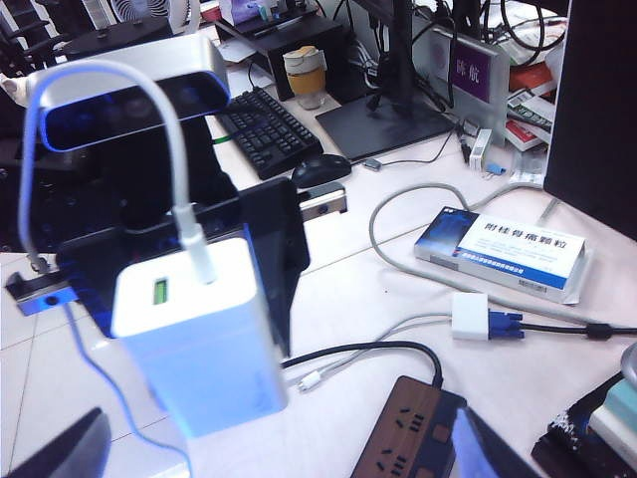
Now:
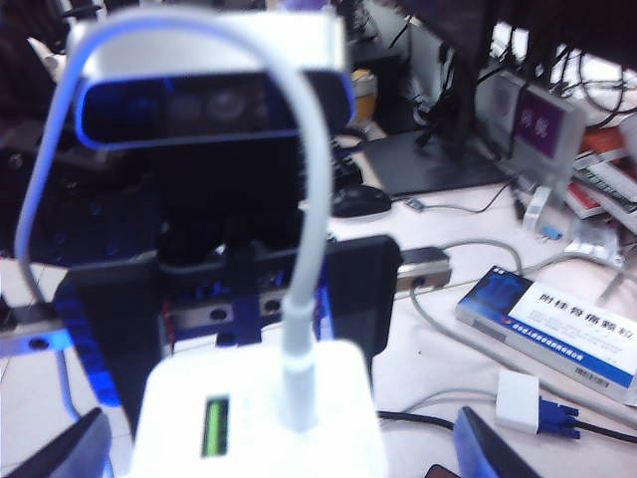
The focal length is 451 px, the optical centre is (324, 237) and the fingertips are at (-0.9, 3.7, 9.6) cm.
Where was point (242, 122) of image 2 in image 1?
[154, 117]
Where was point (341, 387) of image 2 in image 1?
[236, 265]
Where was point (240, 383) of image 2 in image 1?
[173, 270]
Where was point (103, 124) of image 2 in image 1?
[61, 137]
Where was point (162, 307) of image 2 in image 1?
[134, 258]
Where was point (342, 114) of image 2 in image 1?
[223, 99]
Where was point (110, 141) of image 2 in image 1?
[69, 147]
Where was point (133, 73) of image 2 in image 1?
[74, 98]
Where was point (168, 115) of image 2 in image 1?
[103, 121]
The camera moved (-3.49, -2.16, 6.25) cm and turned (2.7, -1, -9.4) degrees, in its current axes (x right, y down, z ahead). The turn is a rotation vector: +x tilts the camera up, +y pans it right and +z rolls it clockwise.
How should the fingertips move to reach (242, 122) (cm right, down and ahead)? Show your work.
Match in image 1: (154, 117)
Lens distortion: small
Without the rotation = (154, 117) rotated by (-2.7, 1, 9.4) degrees = (185, 115)
Shift in x = 185 - 242 = -57 px
Pixels from centre = 185 - 324 = -139 px
Depth = (focal length · move right - pixels from centre · move ahead) / shift = (451 · (-3.49) - (-139) · 6.25) / (-57) = (-1573.99 - (-868.75)) / (-57) = -705.24 / (-57) = 12.4 cm
Right of the camera = (x - centre x) · depth / focal length = (242 - 324) · 12.4 / 451 = -2.3 cm
Down from the camera = (y - centre y) · depth / focal length = (122 - 237) · 12.4 / 451 = -3.2 cm
Offset = (right, down, depth) - fingertips = (-2.3, -3.2, 12.4) - (-0.9, 3.7, 9.6) = (-1.4, -6.9, 2.8) cm
If I closed now, would that point be between the fingertips? no
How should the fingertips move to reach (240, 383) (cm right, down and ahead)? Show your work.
Match in image 1: (173, 270)
Lens distortion: small
Without the rotation = (173, 270) rotated by (-2.7, 1, 9.4) degrees = (176, 267)
Shift in y = 267 - 383 = -116 px
Pixels from centre = 267 - 237 = 30 px
Depth = (focal length · move down - pixels from centre · move ahead) / shift = (451 · (-2.16) - 30 · 6.25) / (-116) = (-974.16 - 187.5) / (-116) = -1161.66 / (-116) = 10.0 cm
Right of the camera = (x - centre x) · depth / focal length = (240 - 324) · 10.0 / 451 = -1.9 cm
Down from the camera = (y - centre y) · depth / focal length = (383 - 237) · 10.0 / 451 = 3.2 cm
Offset = (right, down, depth) - fingertips = (-1.9, 3.2, 10.0) - (-0.9, 3.7, 9.6) = (-1.0, -0.5, 0.4) cm
If I closed now, would that point be between the fingertips? maybe
